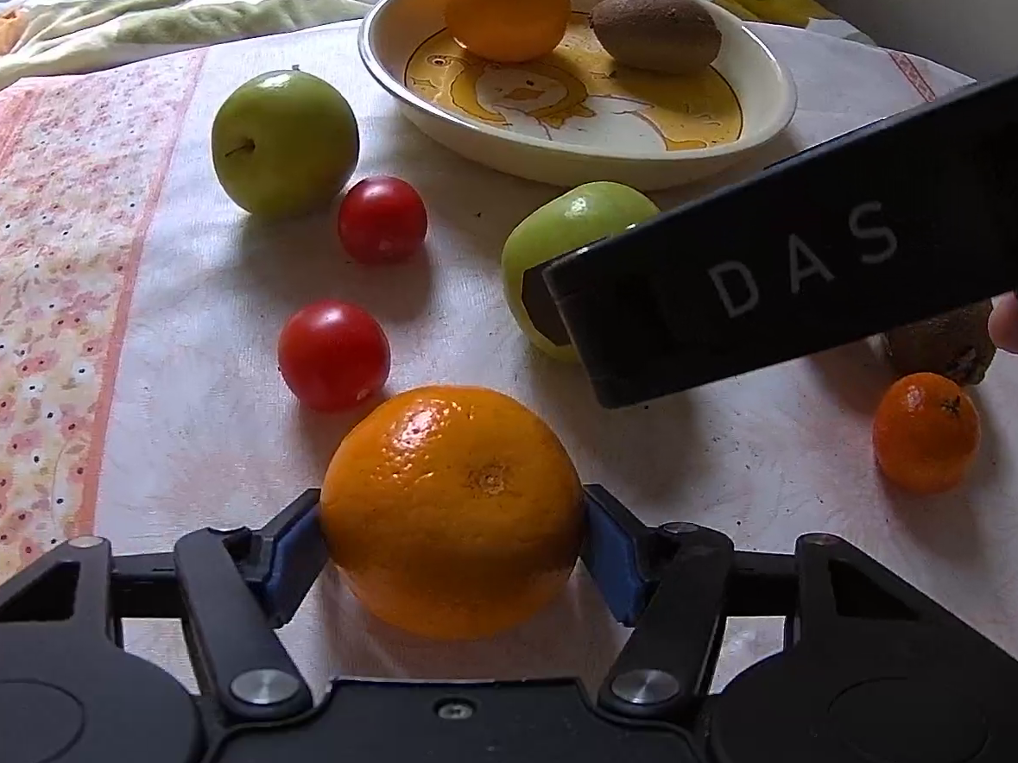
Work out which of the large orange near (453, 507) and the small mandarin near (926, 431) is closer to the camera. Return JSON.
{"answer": "large orange"}
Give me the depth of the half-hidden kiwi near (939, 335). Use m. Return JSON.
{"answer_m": 0.167}
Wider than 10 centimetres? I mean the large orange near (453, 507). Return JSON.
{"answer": false}
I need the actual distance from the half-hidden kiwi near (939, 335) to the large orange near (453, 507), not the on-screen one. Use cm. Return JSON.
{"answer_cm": 17.0}
